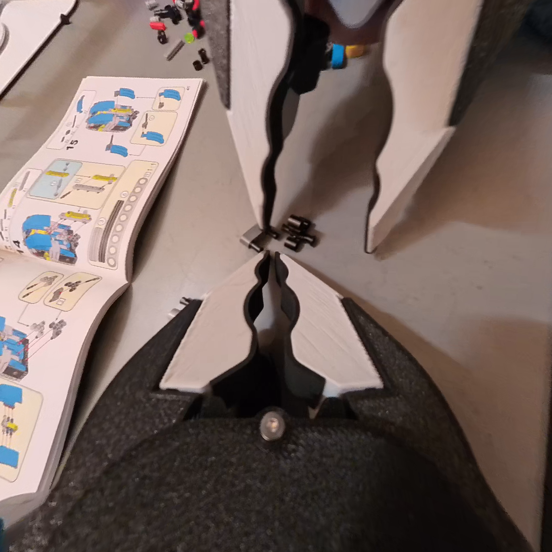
### I'd like to know the distance between the spot at (395,258) and the open instruction booklet @ (89,194). [centimetres]
Looks like 22.3 centimeters.

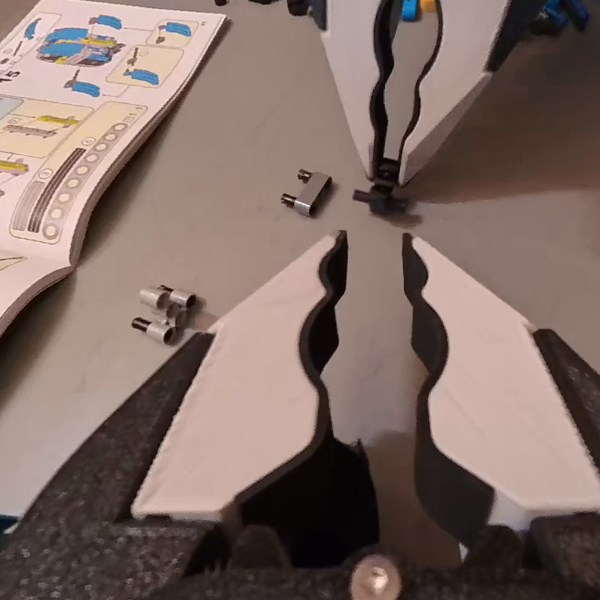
### I'd like to know the distance between the spot at (565,138) and the grey table @ (518,147). [centimetres]
Looks like 2.5 centimeters.

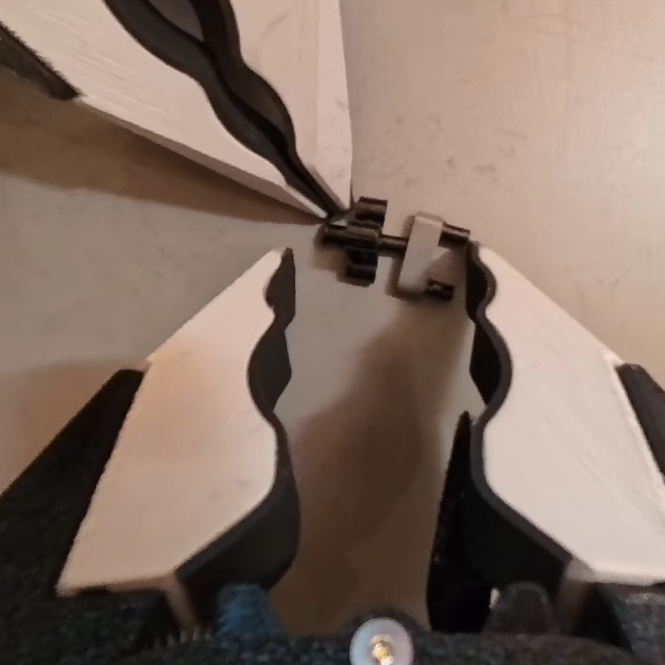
### I'd like to know the distance between the spot at (617,161) and the small black toothed peg @ (358,237). [centimetres]
Looks like 7.6 centimeters.

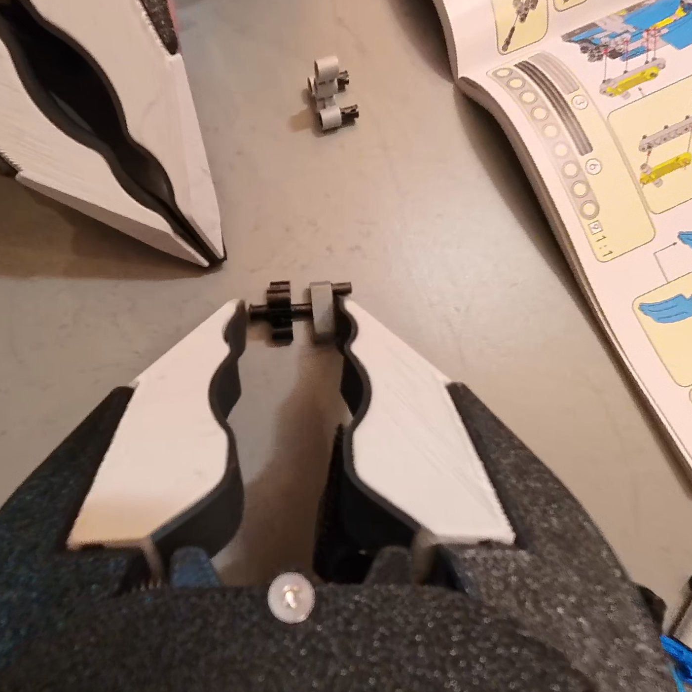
### I'd like to know the distance between the spot at (520,146) and the spot at (437,141). [centimetres]
Looks like 3.2 centimeters.

